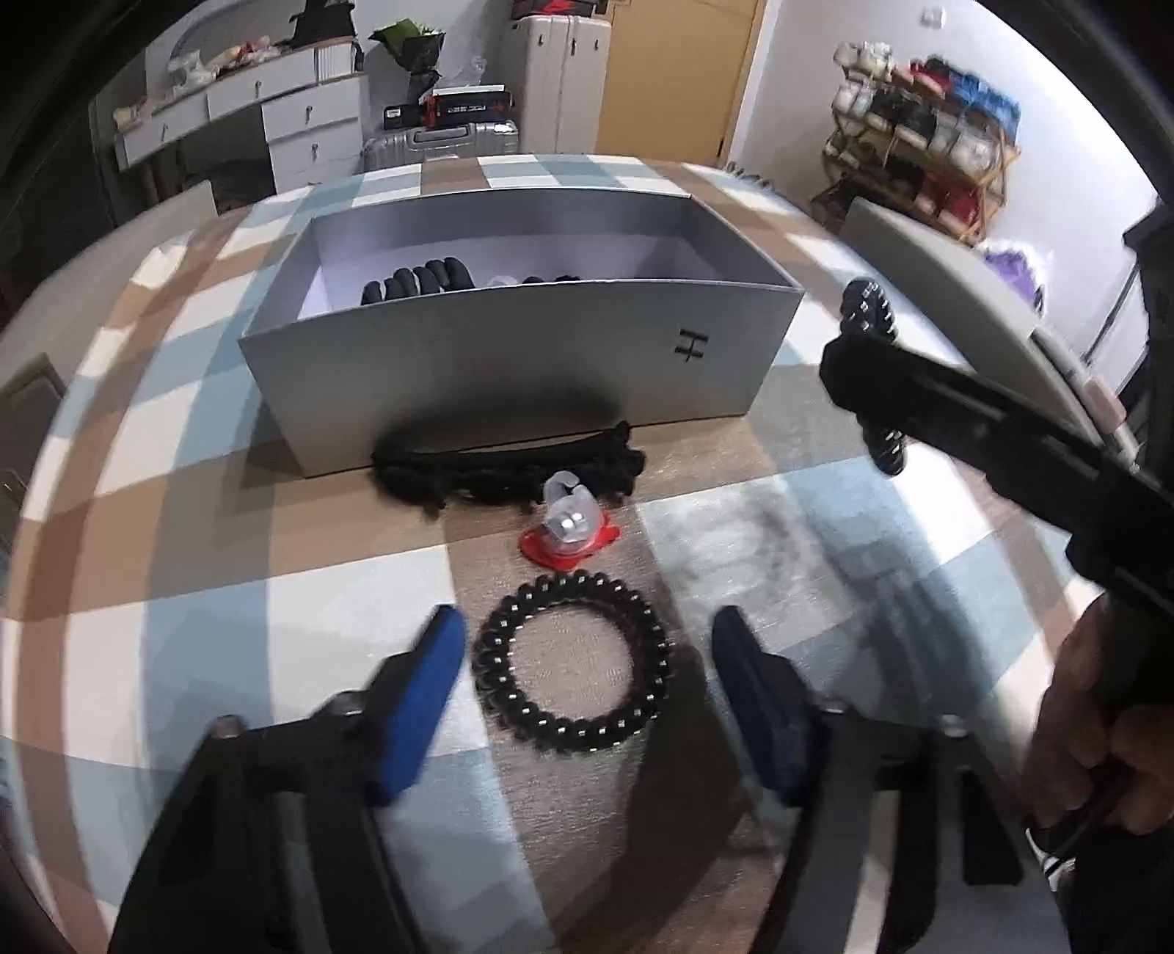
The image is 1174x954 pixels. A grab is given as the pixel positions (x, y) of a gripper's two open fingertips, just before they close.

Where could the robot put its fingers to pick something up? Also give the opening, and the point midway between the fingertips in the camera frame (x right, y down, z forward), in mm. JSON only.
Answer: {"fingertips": [[513, 511], [624, 545]], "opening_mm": 36, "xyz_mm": [-6, 8, 138]}

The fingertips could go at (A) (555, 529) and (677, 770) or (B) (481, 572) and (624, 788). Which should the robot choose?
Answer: B

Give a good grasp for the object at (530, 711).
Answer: [[466, 564], [679, 777]]

